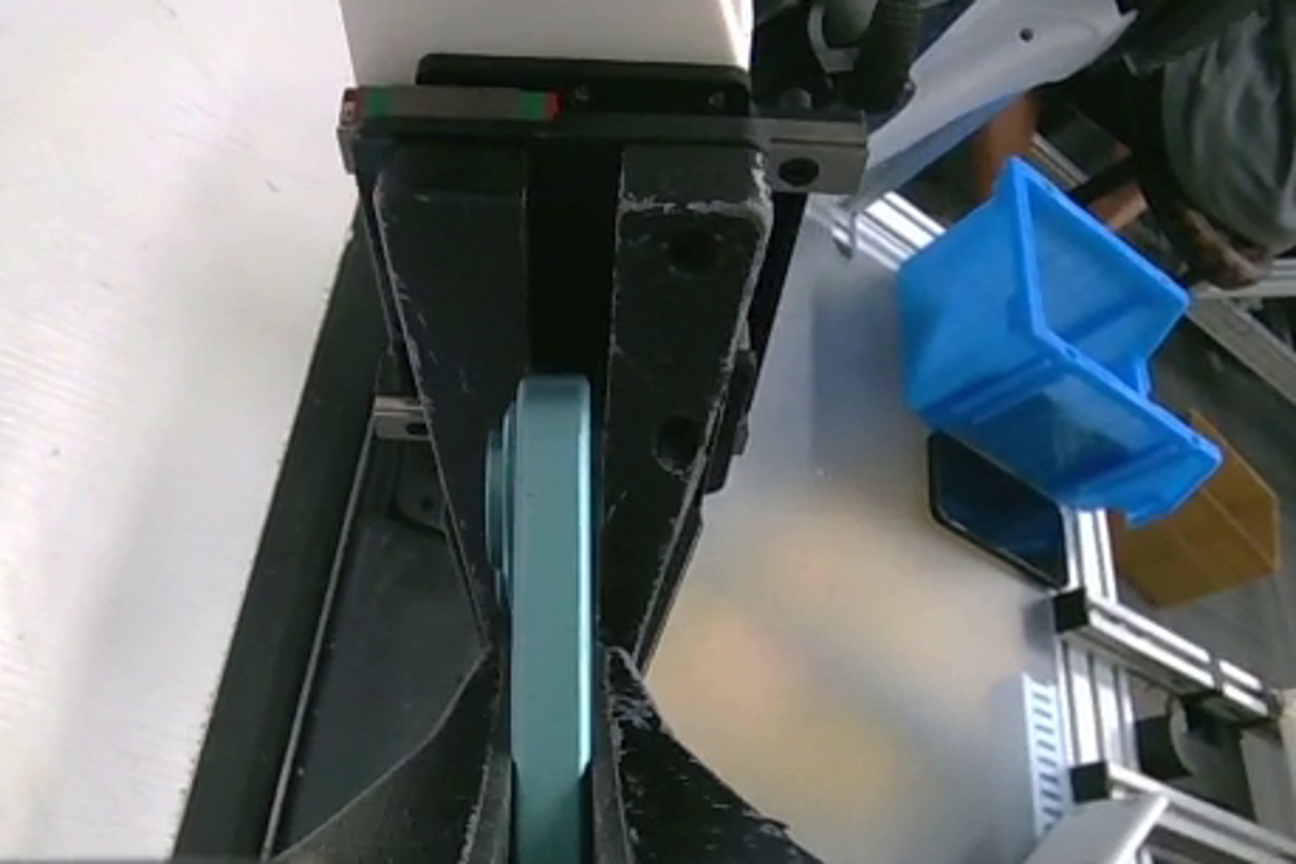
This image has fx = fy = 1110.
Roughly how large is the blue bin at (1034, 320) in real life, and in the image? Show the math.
Physical span: about 24.6 cm
Edges: (923, 251), (1206, 476)
Span in the image = sqrt((1206 - 923)^2 + (476 - 251)^2) = 362 px
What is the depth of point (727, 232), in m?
0.158
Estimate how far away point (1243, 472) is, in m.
2.635
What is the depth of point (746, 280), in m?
0.164
